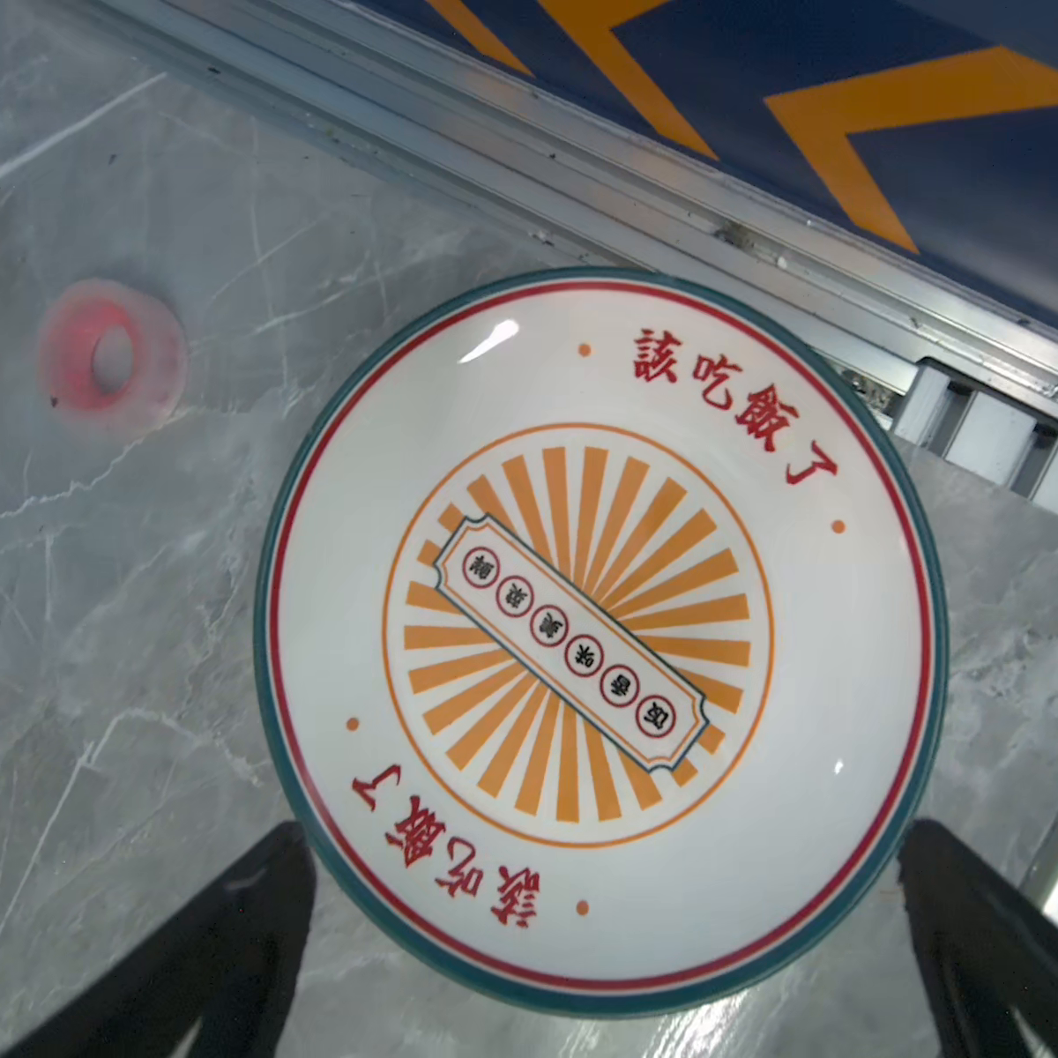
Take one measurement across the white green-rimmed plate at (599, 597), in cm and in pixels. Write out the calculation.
Physical size ~ 19.9 cm
Edge pixels: (256, 642), (944, 642)
Apparent size = 944 - 256 = 688 px
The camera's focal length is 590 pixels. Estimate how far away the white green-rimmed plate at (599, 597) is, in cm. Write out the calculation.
Distance = focal length * physical size / apparent size = 590 * 19.9 / 688 = 17.1 cm
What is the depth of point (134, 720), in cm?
21.3
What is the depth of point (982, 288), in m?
0.21
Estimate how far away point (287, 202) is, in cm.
20.6
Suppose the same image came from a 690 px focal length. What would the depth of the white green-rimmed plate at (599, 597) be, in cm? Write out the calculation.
Distance = focal length * physical size / apparent size = 690 * 19.9 / 688 = 20.0 cm
